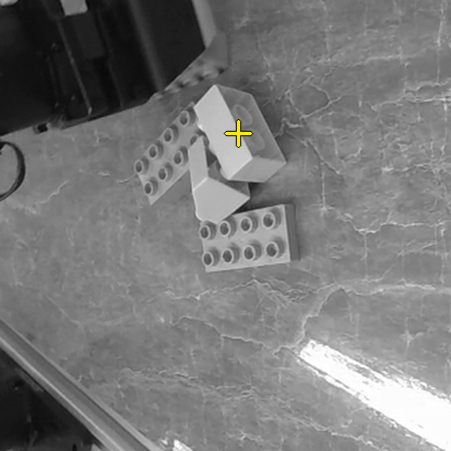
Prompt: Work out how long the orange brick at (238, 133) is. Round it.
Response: Approx. 6 cm

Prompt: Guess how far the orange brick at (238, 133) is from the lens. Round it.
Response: Approx. 27 cm

